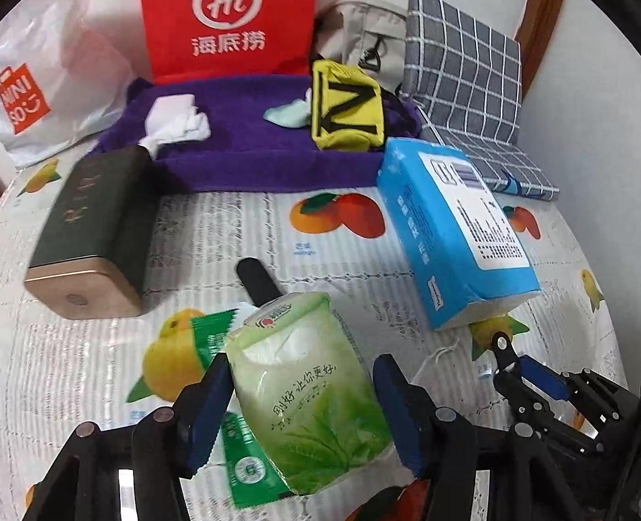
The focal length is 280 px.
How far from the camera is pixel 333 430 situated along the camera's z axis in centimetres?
9.2

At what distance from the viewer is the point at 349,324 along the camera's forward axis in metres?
0.188

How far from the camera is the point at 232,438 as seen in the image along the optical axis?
0.130 meters

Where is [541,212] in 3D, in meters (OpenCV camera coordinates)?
(0.332, -0.081, 0.326)

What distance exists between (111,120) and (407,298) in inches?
16.54

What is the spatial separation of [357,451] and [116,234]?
0.560ft

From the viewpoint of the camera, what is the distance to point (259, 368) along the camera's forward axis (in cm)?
9.9

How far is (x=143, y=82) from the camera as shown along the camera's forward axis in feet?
0.927

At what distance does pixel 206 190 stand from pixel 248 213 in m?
0.047

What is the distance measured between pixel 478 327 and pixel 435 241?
87mm

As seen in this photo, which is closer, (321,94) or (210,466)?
(210,466)

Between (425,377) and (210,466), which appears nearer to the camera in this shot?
(210,466)

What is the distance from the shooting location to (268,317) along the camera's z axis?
0.376 feet

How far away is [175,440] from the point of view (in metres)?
0.061

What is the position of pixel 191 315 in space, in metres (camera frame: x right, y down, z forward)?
(-0.086, 0.036, 0.174)

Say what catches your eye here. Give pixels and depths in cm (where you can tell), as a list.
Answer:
- fruit-print tablecloth (78,336): 14.7 cm
- purple towel (253,147)
- green tissue pack (309,395): 9.6 cm

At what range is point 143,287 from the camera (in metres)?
0.177

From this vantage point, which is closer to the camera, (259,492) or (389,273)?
(259,492)
